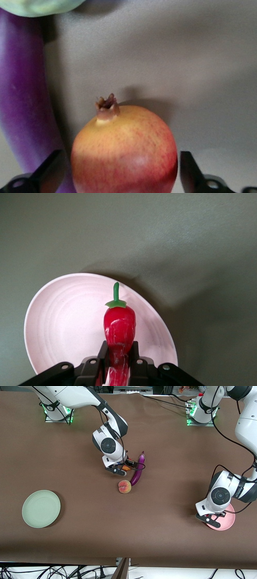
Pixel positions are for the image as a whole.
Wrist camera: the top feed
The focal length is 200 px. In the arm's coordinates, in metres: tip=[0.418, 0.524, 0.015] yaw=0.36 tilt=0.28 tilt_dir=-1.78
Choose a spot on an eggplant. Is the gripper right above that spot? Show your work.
Eggplant: pixel (16, 97)
Going straight down, the gripper lands at: (128, 140)
Gap right in the image ≈ -0.071 m
Gap up in the image ≈ 0.056 m
Image right, in the arm's axes = (cos(yaw), sin(yaw)) = (cos(0.36), sin(0.36)) = (0.936, 0.352)
Image up, in the arm's axes = (-sin(yaw), cos(yaw)) = (-0.352, 0.936)
Move = gap right × image right + gap up × image up = -0.071 × (0.936, 0.352) + 0.056 × (-0.352, 0.936) = (-0.086, 0.027) m
Goal = tip + move = (0.418, 0.524) + (-0.086, 0.027) = (0.332, 0.551) m
Length of the move = √((-0.086)² + 0.027²) = 0.090 m
Lined up (within 0.02 m)? 0.090 ≥ 0.02, so no
